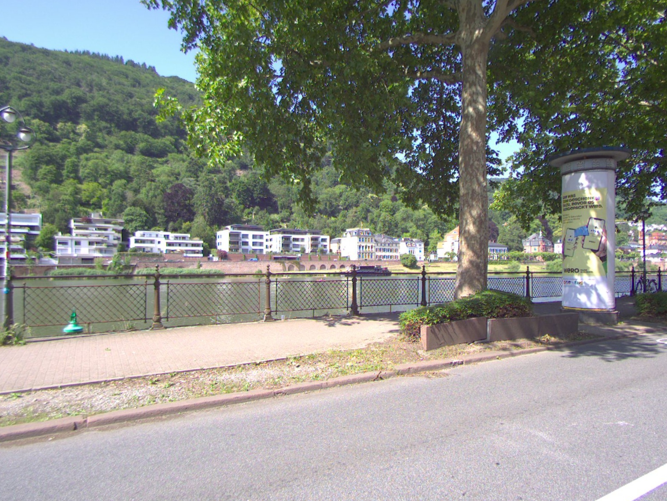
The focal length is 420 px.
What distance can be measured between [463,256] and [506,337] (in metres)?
1.79

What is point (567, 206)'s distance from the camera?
1121 centimetres

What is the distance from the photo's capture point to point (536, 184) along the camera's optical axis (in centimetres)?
1966

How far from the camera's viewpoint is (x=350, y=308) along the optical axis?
441 inches

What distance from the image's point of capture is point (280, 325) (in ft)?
29.4

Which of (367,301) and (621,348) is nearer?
(621,348)

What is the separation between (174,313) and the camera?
8.97 m

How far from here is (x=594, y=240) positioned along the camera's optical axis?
35.5ft

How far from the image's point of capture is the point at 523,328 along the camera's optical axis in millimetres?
8525

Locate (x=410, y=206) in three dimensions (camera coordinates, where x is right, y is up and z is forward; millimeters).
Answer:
(3331, 1806, 18294)

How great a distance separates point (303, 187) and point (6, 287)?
6243 millimetres

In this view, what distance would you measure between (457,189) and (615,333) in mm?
4665

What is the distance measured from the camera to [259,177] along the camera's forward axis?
32.4 ft

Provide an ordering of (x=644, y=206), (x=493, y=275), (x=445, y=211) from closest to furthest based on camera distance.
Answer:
(x=493, y=275), (x=445, y=211), (x=644, y=206)

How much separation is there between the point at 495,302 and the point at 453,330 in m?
1.24

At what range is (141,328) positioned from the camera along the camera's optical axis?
27.6 feet

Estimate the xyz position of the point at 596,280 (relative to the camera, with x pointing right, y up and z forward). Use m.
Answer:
(6.69, -0.74, 10.80)

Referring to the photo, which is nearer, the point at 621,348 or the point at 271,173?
the point at 621,348

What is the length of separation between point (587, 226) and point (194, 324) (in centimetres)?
989

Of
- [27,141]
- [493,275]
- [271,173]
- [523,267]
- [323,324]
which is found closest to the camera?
[27,141]

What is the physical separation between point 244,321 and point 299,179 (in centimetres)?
367

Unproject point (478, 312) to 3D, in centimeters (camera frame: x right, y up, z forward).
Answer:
(268, -111, 783)

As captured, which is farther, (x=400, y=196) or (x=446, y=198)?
(x=400, y=196)
